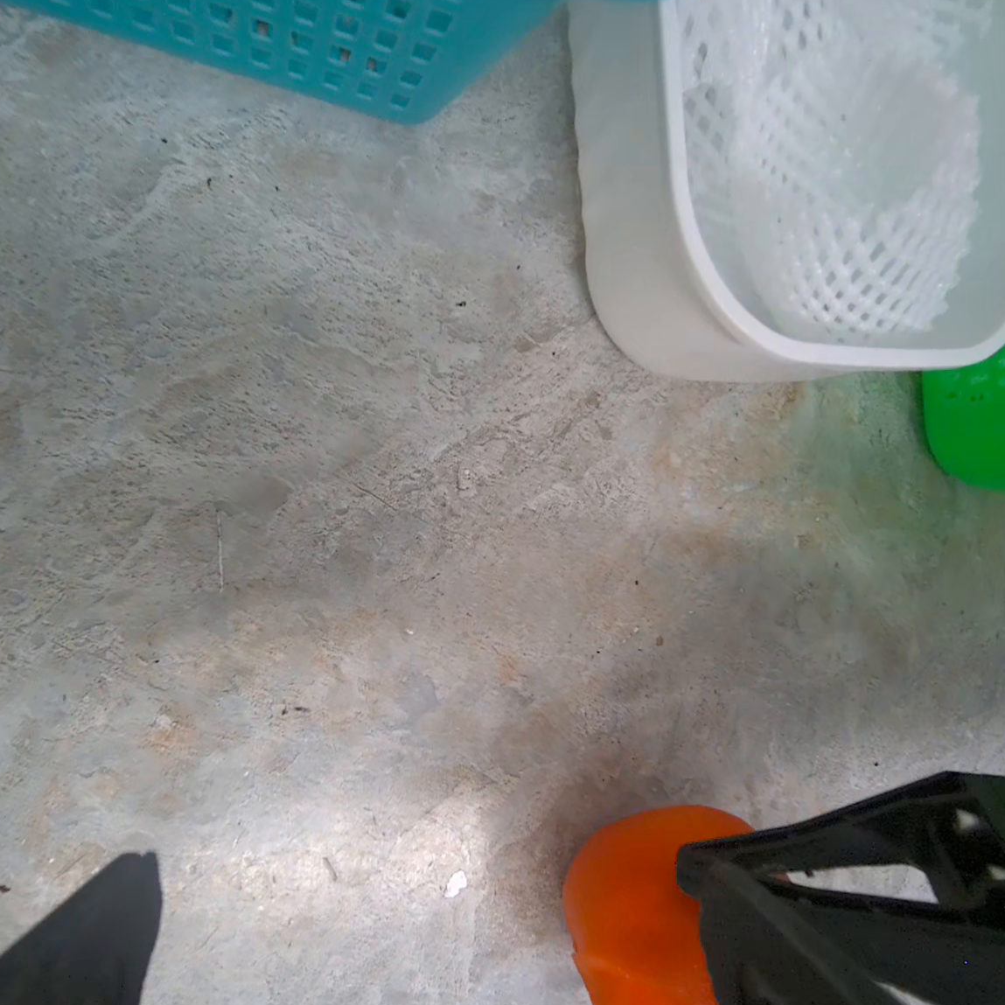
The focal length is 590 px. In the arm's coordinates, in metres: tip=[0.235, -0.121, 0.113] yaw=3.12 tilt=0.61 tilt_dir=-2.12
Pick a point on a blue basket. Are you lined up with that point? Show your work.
Blue basket: pixel (383, 52)
Where the gripper would land if lowered vertically: (334, 719)
Error right in the image: about 0.004 m
Error up in the image: about 0.177 m
Image right, in the arm's axes = (cos(yaw), sin(yaw)) = (cos(3.12), sin(3.12)) = (-1.000, 0.022)
Image up, in the arm's axes = (-sin(yaw), cos(yaw)) = (-0.022, -1.000)
Move = error right * image right + error up * image up = 0.004 * (-1.000, 0.022) + 0.177 * (-0.022, -1.000) = (-0.008, -0.177) m
Goal = tip + move = (0.235, -0.121) + (-0.008, -0.177) = (0.227, -0.298) m
Length of the move = sqrt((-0.008)^2 + (-0.177)^2) = 0.177 m
Lined up (within 0.02 m)? 0.177 >= 0.02, so no
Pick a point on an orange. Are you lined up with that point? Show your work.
Orange: pixel (633, 919)
Where the gripper would land if lowered vertically: (334, 719)
Error right in the image: about 0.082 m
Error up in the image: about -0.052 m
Image right, in the arm's axes = (cos(yaw), sin(yaw)) = (cos(3.12), sin(3.12)) = (-1.000, 0.022)
Image up, in the arm's axes = (-sin(yaw), cos(yaw)) = (-0.022, -1.000)
Move = error right * image right + error up * image up = 0.082 * (-1.000, 0.022) + (-0.052) * (-0.022, -1.000) = (-0.081, 0.054) m
Goal = tip + move = (0.235, -0.121) + (-0.081, 0.054) = (0.154, -0.067) m
Length of the move = sqrt((-0.081)^2 + 0.054^2) = 0.097 m
Lined up (within 0.02 m)? 0.097 >= 0.02, so no
